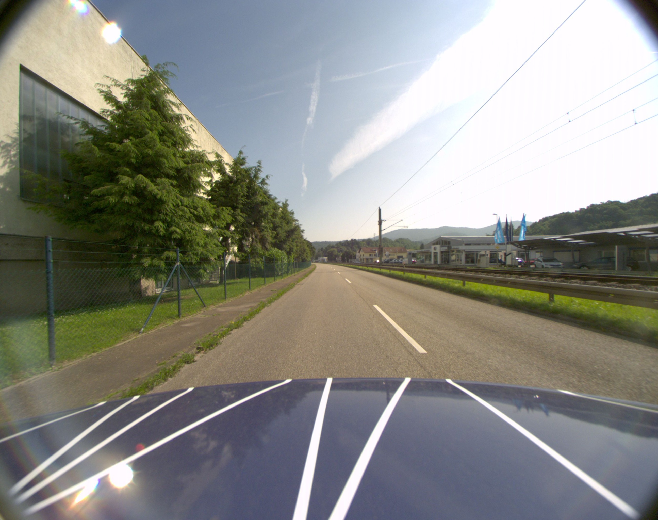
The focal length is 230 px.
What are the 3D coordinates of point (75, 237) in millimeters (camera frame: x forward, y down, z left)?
(8106, -867, 8938)

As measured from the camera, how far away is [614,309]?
15.2 feet

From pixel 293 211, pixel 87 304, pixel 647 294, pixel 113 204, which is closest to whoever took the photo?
pixel 113 204

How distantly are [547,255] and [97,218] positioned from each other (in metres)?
44.4

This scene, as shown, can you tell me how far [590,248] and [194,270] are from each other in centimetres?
3940

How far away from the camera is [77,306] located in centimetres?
811

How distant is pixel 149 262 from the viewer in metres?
7.48

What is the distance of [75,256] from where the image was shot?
806 centimetres

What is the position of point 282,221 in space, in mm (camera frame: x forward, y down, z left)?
(27132, -4816, 5640)

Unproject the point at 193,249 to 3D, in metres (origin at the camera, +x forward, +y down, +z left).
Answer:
(8.05, -0.45, 4.77)

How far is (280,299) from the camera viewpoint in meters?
10.3

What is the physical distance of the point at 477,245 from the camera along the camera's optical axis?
4755 cm

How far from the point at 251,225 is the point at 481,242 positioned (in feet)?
160

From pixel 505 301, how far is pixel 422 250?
189 ft

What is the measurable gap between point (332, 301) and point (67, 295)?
9124 millimetres

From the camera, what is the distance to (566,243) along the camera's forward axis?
26174 mm

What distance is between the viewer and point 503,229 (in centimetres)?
3542

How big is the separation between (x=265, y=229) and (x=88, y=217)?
9.39 meters

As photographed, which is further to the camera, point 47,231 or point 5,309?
point 47,231

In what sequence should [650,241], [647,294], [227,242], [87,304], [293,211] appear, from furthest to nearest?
[293,211] > [650,241] > [227,242] > [87,304] > [647,294]

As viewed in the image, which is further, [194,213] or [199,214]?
[194,213]

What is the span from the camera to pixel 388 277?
20.1m

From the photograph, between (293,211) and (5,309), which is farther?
(293,211)
